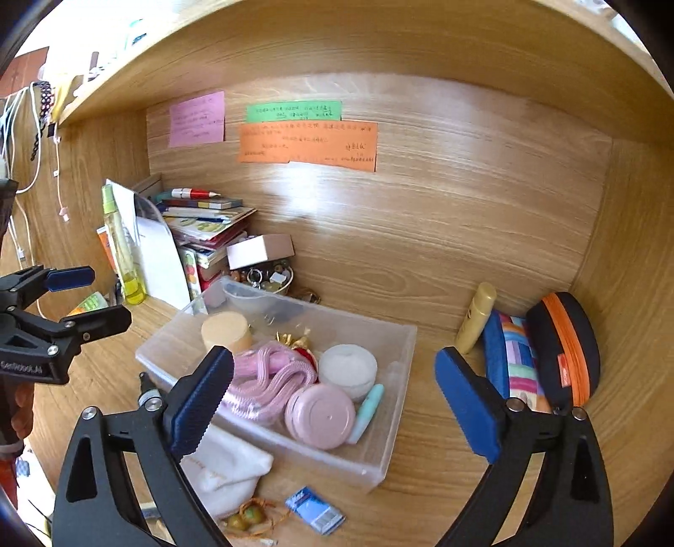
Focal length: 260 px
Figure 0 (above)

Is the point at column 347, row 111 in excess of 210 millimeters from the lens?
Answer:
Yes.
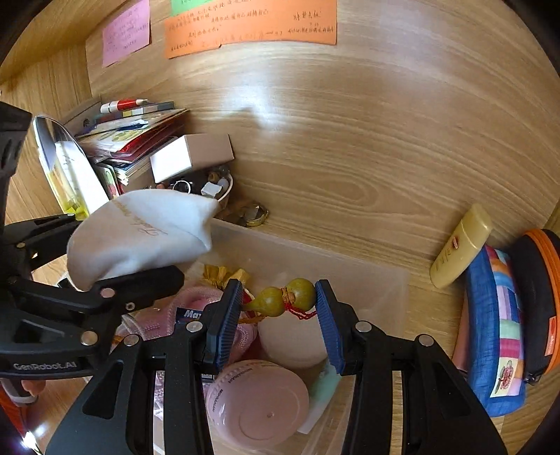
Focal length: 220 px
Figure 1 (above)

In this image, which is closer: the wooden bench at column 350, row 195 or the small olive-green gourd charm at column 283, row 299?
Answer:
Looks like the small olive-green gourd charm.
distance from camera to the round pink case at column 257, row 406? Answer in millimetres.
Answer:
Roughly 88 millimeters.
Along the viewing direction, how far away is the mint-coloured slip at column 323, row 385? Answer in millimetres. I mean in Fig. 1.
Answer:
Roughly 119 millimeters.
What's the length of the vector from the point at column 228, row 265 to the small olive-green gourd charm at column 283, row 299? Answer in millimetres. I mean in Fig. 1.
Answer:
That's roughly 107 millimeters.
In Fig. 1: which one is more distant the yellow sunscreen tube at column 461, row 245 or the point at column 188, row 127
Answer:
The point at column 188, row 127, I'd say.
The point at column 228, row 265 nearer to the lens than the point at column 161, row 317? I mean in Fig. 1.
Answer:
No.
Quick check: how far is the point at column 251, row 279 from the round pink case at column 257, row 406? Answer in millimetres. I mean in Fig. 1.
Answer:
The distance is about 121 millimeters.
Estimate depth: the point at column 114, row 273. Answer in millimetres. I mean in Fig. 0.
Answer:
Maybe 390 millimeters.
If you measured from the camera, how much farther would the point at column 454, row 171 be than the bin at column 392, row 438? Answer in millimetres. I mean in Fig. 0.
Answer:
It's 107 millimeters deeper.
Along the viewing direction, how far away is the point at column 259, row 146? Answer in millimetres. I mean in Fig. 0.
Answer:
It's 331 millimeters away.
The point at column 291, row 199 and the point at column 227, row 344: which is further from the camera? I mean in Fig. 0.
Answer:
Farther: the point at column 291, row 199
